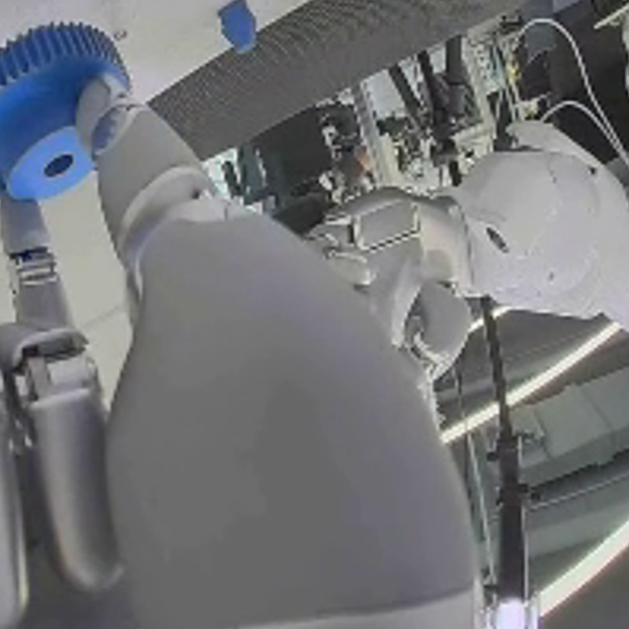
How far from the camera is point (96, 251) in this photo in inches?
46.47

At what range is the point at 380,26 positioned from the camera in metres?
0.434

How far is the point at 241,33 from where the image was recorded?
240 mm

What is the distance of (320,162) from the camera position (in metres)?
1.938

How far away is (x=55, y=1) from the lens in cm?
14.6

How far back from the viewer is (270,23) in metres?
0.298

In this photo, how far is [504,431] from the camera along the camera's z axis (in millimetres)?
779

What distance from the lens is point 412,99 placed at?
0.794 meters

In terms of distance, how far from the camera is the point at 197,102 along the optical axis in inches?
15.77
